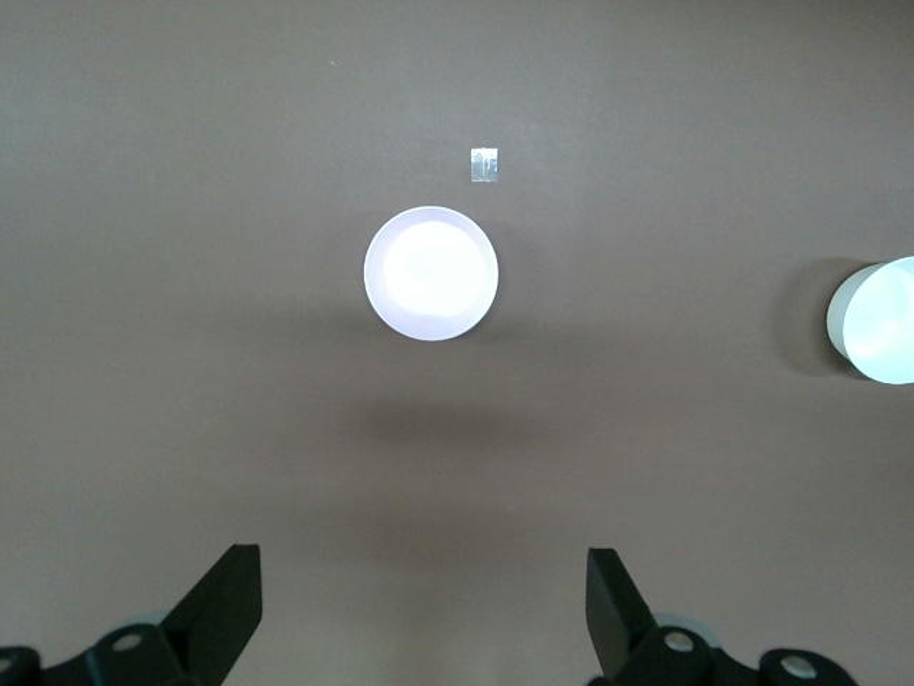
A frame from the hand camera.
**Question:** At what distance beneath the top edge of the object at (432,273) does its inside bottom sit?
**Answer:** about 1.5 cm

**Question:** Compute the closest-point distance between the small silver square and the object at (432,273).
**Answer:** about 3.2 cm

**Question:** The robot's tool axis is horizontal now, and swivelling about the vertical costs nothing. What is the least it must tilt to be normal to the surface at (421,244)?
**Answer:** about 87°

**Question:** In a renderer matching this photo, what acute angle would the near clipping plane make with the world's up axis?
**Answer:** about 77°

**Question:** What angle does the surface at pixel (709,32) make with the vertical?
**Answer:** about 90°

